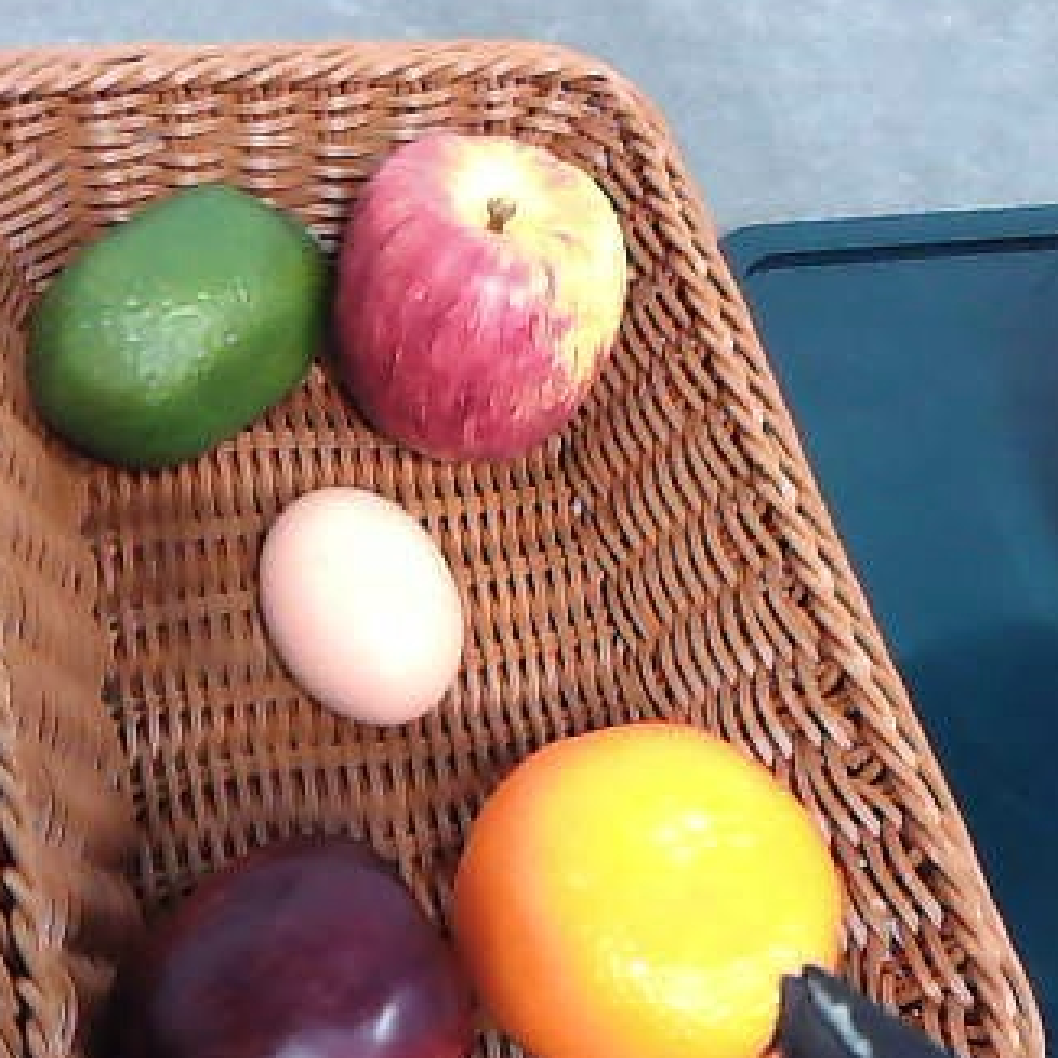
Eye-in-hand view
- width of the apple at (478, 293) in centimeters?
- about 6.7 cm
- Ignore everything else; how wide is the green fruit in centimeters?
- about 5.3 cm
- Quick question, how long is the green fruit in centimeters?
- about 7.7 cm
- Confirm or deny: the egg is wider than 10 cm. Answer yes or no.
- no
